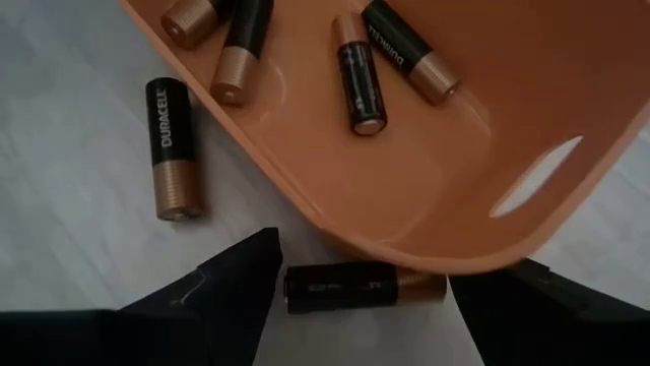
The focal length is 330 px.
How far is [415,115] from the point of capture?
0.399ft

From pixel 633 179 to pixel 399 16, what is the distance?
11.3 centimetres

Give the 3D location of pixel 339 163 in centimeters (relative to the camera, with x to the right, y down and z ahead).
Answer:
(0.4, -0.7, 11.3)

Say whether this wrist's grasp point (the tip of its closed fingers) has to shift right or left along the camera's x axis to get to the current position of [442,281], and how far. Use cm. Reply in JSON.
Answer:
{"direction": "right", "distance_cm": 2.2}

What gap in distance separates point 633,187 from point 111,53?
0.203 meters

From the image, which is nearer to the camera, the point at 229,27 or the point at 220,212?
the point at 220,212

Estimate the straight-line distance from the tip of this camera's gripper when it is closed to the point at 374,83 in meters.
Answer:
0.054

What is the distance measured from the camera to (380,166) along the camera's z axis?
4.48 inches

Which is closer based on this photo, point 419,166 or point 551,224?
point 551,224

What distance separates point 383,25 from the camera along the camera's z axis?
122 mm

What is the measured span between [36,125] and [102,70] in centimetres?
2.7

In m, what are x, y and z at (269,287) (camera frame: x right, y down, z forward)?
(-0.016, 0.029, 0.095)

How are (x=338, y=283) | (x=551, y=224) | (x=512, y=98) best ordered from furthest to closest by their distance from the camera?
(x=512, y=98)
(x=338, y=283)
(x=551, y=224)

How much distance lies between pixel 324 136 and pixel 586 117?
7.5cm

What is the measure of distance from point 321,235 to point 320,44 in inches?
2.88

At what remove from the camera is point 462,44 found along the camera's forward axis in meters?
0.116

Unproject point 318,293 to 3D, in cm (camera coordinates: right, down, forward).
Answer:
(-0.2, 2.9, 9.0)

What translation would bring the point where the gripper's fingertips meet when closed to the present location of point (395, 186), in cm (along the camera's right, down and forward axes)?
(1.3, -1.8, 0.3)

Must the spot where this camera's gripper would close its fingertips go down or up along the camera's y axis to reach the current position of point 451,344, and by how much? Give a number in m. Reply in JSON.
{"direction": "down", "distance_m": 0.030}

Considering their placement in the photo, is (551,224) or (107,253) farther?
(107,253)

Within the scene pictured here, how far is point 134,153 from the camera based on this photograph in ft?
0.349

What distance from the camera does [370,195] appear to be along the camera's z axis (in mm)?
110

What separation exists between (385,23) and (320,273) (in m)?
0.092

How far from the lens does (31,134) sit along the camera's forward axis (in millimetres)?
104

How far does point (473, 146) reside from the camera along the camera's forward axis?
12.0 centimetres

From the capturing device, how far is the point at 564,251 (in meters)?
0.116

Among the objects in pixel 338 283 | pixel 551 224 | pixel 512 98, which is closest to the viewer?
pixel 551 224
